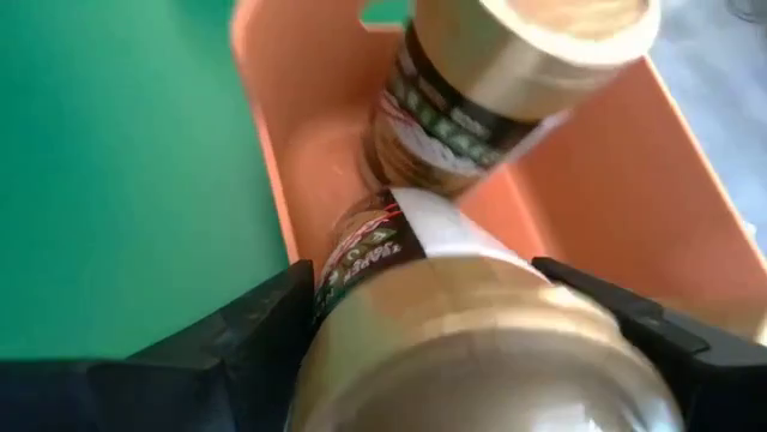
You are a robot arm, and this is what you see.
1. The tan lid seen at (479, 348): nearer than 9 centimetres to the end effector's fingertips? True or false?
true
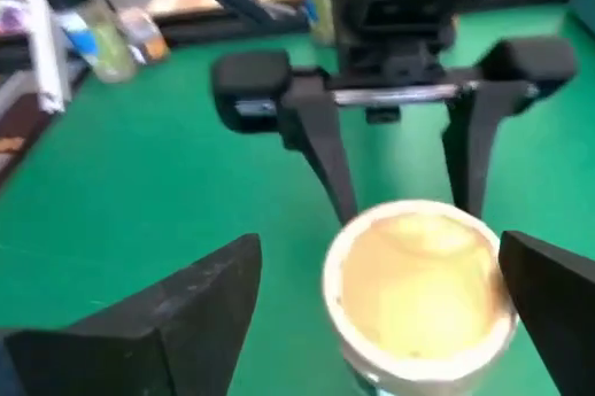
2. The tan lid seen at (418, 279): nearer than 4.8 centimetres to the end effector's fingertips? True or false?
true
